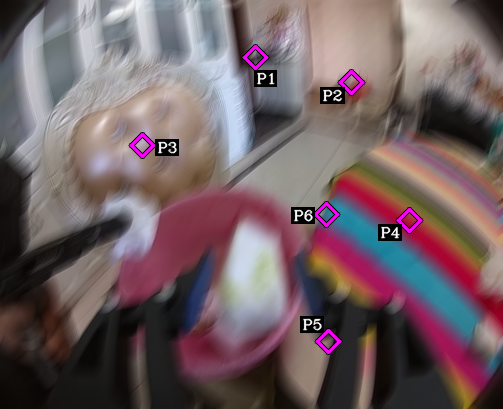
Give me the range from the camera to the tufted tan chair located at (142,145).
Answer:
About 36.6 centimetres.
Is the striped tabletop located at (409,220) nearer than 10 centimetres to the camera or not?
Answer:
No
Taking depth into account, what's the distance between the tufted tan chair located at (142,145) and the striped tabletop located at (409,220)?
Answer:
It's about 53.7 centimetres.
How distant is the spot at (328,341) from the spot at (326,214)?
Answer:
Best guess: 18.3 centimetres.
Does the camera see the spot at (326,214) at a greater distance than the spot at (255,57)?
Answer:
No
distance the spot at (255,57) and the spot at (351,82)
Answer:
They're about 190.2 centimetres apart.
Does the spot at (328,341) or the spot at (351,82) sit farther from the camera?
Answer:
It's the spot at (351,82).
